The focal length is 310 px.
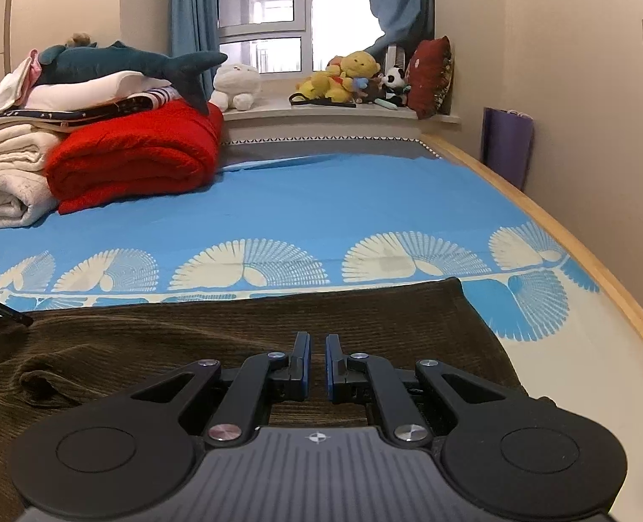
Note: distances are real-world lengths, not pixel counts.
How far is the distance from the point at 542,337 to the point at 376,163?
0.72 metres

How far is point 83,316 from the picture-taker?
0.38m

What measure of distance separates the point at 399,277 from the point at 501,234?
0.964 ft

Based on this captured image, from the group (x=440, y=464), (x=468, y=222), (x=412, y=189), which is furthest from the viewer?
(x=412, y=189)

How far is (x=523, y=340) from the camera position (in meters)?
0.35

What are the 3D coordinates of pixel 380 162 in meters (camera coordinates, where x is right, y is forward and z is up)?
(0.182, 0.938, 0.307)

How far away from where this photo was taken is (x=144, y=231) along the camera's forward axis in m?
0.63

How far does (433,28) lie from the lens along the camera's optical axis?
120.8 cm

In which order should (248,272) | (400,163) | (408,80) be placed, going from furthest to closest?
(408,80) → (400,163) → (248,272)

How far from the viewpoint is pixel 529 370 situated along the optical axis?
313 mm

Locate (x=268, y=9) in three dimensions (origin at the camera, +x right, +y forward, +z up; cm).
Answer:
(-35.1, 158.2, 169.3)

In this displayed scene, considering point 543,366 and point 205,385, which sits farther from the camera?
point 543,366

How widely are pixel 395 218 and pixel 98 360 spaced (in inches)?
23.32

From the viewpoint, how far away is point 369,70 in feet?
3.96

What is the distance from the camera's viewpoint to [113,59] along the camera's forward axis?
712 mm

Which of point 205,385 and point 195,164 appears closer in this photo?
point 205,385

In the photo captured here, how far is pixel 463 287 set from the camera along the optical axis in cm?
45.3

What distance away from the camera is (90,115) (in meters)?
0.69

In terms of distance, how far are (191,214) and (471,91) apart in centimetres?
118.6

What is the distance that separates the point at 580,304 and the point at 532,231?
240 mm

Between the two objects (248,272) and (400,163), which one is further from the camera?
(400,163)

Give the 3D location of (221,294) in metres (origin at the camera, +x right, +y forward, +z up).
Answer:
(-0.149, 0.453, -0.050)

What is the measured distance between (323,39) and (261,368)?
2223 millimetres
